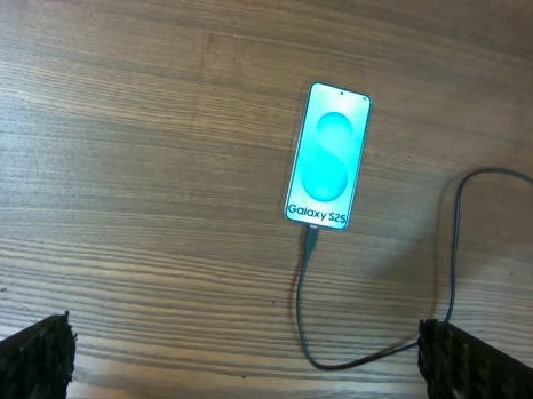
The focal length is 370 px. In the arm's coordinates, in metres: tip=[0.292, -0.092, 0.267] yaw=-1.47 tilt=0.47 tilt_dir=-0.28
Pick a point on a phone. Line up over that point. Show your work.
Phone: pixel (325, 172)
Where the gripper would land: (200, 235)
Offset right in the image ≈ 0.130 m
Offset up in the image ≈ 0.065 m
Image right, in the arm's axes = (cos(yaw), sin(yaw)) = (cos(-1.47), sin(-1.47)) = (0.101, -0.995)
Image up, in the arm's axes = (-sin(yaw), cos(yaw)) = (0.995, 0.101)
Move = offset right × image right + offset up × image up = 0.130 × (0.101, -0.995) + 0.065 × (0.995, 0.101) = (0.078, -0.123) m
New position = tip + move = (0.292, -0.092) + (0.078, -0.123) = (0.370, -0.215) m
Length of the move = √(0.078² + (-0.123)²) = 0.146 m
Lined up already (within 0.02 m)? 0.146 ≥ 0.02, so no
